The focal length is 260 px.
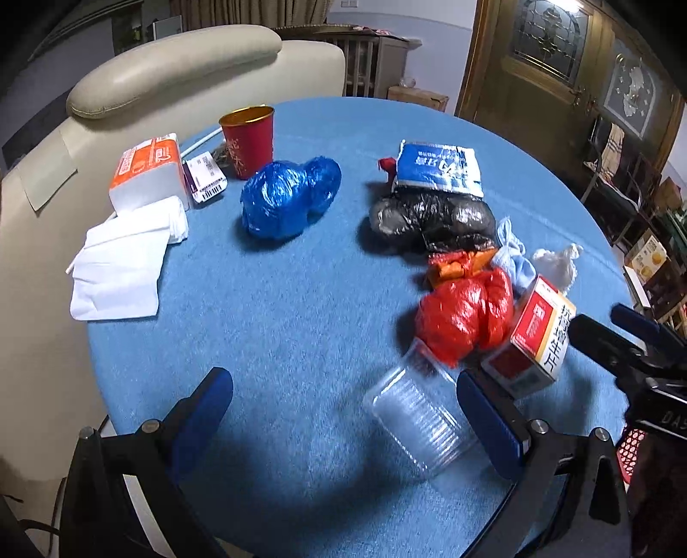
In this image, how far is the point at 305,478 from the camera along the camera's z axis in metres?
0.13

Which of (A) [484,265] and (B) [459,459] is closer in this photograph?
(B) [459,459]

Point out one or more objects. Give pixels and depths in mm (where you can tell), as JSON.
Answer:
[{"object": "round blue table", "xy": [300, 309], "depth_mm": 195}, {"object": "cream sofa", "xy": [171, 81]}, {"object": "red bag", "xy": [465, 315], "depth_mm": 151}, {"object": "red cup", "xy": [249, 137], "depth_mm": 243}, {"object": "clear plastic container", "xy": [423, 424]}]

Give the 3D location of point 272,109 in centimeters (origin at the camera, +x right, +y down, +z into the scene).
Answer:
(-8.2, -21.8, 24.7)

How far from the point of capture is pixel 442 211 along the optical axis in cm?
20.5

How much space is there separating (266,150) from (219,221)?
0.344 ft

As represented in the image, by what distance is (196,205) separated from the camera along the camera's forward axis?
0.879 ft

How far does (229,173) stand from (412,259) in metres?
0.27

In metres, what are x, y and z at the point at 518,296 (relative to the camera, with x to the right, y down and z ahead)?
(0.163, 0.002, 0.203)

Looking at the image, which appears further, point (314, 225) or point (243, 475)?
point (314, 225)

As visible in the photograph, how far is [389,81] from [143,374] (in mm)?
2385

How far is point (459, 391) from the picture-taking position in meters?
0.10

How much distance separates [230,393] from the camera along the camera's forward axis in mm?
103

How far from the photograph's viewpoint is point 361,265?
22.2 cm

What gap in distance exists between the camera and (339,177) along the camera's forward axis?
0.23 m

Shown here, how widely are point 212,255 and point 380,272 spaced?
0.505 feet

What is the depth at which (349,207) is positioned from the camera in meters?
0.27

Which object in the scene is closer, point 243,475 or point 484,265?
point 243,475
